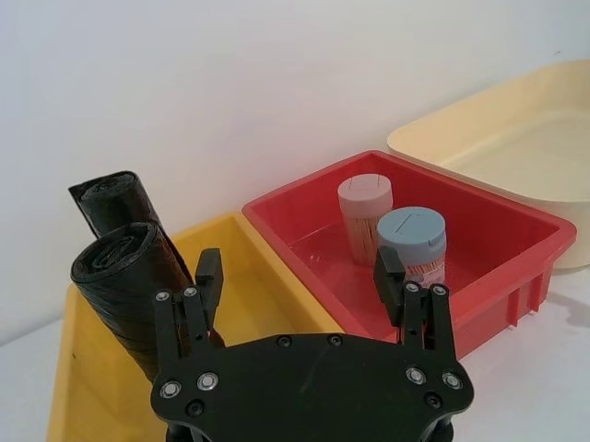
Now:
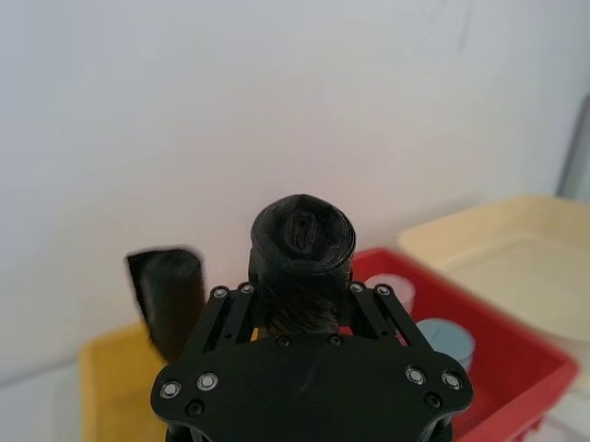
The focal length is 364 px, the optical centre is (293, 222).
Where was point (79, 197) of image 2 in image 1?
[25, 185]
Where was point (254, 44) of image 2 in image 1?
out of view
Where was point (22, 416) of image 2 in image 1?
[26, 387]
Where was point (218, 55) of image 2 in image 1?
[115, 13]
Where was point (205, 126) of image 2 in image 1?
[126, 90]
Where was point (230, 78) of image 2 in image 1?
[135, 35]
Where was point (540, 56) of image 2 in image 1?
out of view
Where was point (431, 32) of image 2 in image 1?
out of view
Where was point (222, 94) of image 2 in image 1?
[133, 53]
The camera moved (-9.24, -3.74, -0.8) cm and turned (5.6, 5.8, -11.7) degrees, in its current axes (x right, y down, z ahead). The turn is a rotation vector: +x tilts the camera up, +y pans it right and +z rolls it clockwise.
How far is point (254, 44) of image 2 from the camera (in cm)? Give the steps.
In image 1: out of view, so can't triangulate
Estimated depth ~ 36.9 cm
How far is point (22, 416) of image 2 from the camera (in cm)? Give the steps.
In image 1: (26, 387)
Lens distortion: small
With the camera's turn undone = (26, 387) rotated by (-5.6, -5.8, 11.7) degrees = (-87, 378)
Parallax in x = -87 - 22 = -109 px
Pixels from centre = -87 - 293 = -380 px
Depth = (focal length * move right - pixels from centre * move ahead) / parallax = (364 * (-9.24) - (-380) * (-0.8)) / (-109) = (-3363.36 - 304) / (-109) = -3667.36 / (-109) = 33.6 cm
